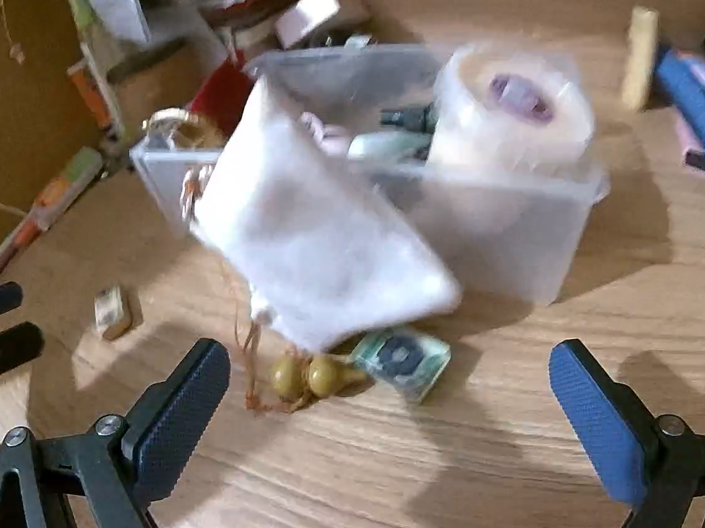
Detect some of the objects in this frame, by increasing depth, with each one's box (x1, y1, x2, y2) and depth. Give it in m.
- tape roll: [428, 45, 594, 176]; 0.132 m
- white cloth pouch: [192, 77, 461, 352]; 0.141 m
- clear plastic bin: [131, 45, 609, 304]; 0.151 m
- green square packet: [349, 327, 451, 404]; 0.153 m

